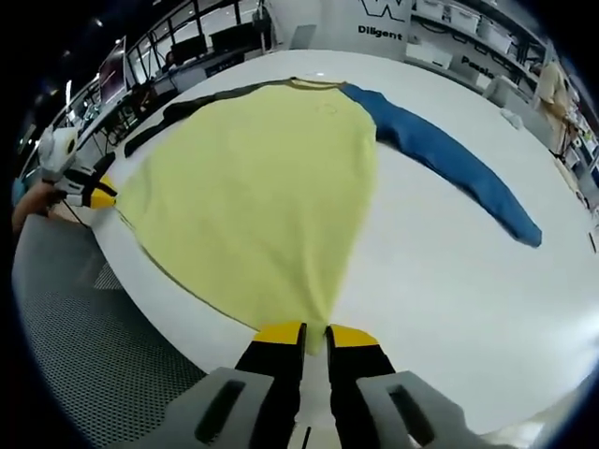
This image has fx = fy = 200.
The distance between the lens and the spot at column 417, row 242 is 14.7 centimeters.
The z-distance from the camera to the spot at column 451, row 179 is 18.4 centimeters.
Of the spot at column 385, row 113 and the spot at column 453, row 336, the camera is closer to the spot at column 453, row 336.
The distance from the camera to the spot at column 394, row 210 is 16.4 centimeters.
